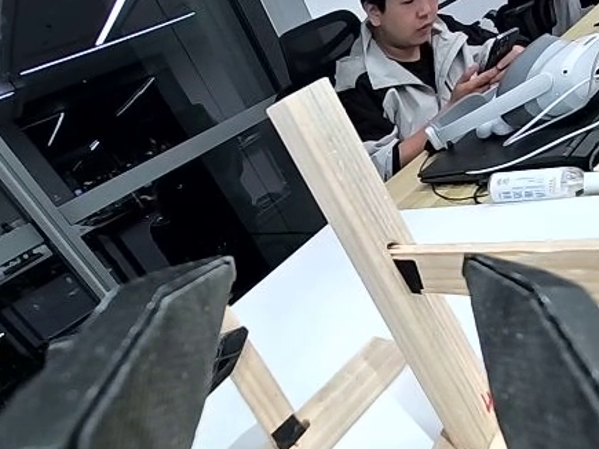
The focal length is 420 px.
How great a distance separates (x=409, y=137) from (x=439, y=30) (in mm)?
315

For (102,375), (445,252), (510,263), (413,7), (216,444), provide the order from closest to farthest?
(102,375) → (510,263) → (445,252) → (216,444) → (413,7)

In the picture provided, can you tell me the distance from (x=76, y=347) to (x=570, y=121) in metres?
0.650

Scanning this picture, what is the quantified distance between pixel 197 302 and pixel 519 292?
0.199ft

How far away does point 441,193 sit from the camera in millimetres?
629

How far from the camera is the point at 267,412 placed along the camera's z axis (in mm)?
296

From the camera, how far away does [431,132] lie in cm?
73.8

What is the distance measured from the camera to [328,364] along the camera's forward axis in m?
0.387

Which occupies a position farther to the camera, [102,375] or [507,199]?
[507,199]

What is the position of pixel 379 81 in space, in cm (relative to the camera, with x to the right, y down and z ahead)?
(19.9, -35.2, 103.1)

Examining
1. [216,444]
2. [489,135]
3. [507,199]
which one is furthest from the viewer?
[489,135]

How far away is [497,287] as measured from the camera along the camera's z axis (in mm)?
79

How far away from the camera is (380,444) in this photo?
275 mm

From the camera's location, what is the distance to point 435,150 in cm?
81.5

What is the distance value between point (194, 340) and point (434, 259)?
14.0 cm

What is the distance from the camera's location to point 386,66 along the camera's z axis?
1.039 meters

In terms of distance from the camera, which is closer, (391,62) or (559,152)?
(559,152)

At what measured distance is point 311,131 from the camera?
0.206 metres

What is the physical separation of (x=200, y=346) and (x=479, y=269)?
0.203 feet

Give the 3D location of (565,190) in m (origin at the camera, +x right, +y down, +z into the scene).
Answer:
(0.291, -0.037, 0.432)

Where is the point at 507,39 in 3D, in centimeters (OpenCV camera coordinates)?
(49.2, -43.9, 96.0)
